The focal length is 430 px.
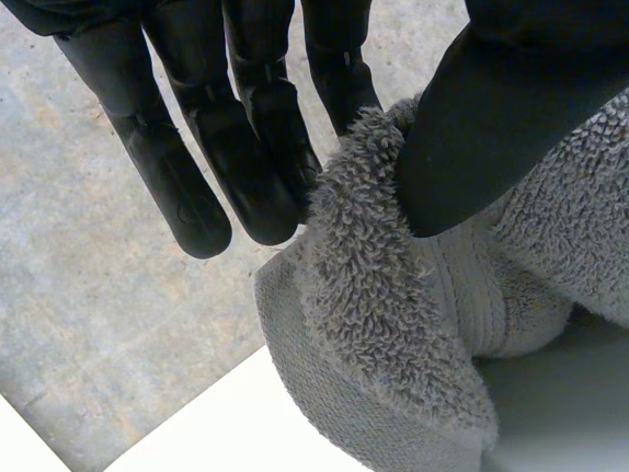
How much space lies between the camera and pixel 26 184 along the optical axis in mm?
580

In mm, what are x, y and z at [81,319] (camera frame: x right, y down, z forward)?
(-324, 116, 597)

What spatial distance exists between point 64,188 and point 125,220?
0.090m

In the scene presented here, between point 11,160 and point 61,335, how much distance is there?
0.807 feet

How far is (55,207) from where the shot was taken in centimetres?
58.8

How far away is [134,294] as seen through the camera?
2.003ft

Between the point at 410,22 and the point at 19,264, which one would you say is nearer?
the point at 19,264

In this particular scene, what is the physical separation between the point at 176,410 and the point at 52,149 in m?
0.406

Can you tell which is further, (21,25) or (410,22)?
(410,22)

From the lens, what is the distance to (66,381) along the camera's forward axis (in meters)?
0.593

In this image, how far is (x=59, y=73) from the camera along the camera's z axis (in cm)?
58.8

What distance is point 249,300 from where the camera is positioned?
64.4 centimetres

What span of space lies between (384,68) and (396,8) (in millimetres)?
100

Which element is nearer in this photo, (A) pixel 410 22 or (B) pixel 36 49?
(B) pixel 36 49

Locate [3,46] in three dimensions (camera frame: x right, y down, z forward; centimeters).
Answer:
(-41.0, -25.0, 57.4)

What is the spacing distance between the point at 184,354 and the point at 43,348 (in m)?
0.188

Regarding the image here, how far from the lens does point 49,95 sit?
0.585 metres

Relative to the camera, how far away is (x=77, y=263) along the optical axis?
59.4 cm

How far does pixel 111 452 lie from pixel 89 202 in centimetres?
35.8

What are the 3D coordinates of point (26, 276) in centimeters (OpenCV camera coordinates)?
(-39.0, 5.5, 58.2)

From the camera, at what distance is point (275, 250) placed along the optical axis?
0.651 meters
